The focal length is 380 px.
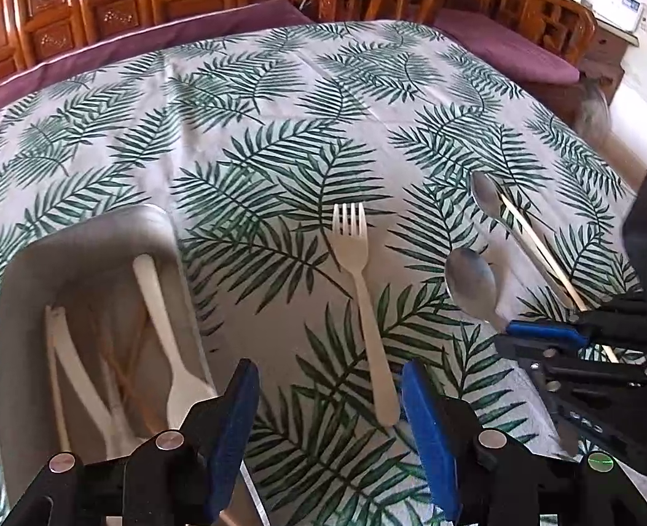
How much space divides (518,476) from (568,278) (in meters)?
0.27

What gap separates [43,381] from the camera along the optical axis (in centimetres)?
18.0

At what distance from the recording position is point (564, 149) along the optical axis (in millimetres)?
395

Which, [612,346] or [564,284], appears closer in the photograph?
[612,346]

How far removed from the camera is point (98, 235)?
8.18 inches

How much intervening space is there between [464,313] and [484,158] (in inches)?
7.69

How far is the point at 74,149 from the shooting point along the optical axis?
33.2 centimetres

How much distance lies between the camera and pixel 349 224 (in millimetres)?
282

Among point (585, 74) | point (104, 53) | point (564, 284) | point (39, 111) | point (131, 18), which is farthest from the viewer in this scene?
point (585, 74)

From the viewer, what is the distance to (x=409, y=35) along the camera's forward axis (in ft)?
1.91

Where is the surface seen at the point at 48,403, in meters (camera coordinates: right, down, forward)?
(-0.169, 0.084, 0.175)

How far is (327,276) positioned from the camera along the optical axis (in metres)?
0.25

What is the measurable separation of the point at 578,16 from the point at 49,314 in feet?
4.96

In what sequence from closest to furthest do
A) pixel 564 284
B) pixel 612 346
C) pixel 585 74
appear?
1. pixel 612 346
2. pixel 564 284
3. pixel 585 74

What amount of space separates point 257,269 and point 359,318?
0.08 metres

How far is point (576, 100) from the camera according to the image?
39.27 inches

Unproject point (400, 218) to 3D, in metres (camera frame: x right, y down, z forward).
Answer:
(0.060, -0.035, 0.291)

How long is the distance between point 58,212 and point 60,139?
0.455ft

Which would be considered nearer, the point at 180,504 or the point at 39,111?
the point at 180,504

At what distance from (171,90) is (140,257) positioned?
0.898ft

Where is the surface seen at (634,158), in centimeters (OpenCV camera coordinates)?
(144.3, -50.4, 127.1)

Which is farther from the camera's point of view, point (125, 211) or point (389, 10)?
point (389, 10)

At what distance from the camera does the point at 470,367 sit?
218 mm
